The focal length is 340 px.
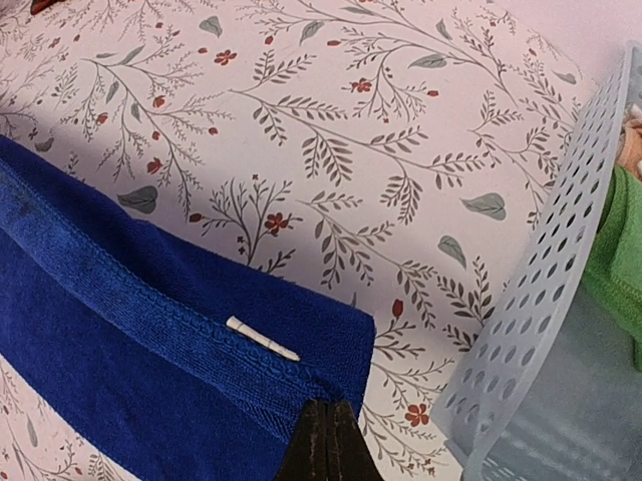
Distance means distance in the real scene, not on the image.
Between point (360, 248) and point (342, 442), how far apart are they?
13.3 cm

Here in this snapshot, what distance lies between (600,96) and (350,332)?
237 mm

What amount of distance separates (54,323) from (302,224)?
0.604 feet

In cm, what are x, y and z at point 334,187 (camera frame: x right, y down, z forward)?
(0.7, -3.0, 20.3)

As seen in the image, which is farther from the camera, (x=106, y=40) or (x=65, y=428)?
(x=106, y=40)

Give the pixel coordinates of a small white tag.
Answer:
(261, 339)

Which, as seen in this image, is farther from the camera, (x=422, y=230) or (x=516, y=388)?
(x=422, y=230)

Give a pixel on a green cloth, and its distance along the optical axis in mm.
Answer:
[617,251], 135 mm

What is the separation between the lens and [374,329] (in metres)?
0.181

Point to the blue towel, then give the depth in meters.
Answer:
[120,341], 0.177 meters

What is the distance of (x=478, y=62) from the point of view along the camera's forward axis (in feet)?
0.744

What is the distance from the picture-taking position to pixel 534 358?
4.06 inches

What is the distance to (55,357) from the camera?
175 millimetres

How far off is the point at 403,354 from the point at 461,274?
58 millimetres

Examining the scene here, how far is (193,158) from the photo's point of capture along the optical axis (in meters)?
0.210

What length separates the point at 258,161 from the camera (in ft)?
0.683

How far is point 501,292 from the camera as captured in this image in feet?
0.609

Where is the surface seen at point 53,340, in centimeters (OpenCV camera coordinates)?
(-18.4, 7.0, 17.7)

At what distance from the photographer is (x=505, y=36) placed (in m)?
0.235

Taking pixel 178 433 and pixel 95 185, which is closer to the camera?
pixel 178 433
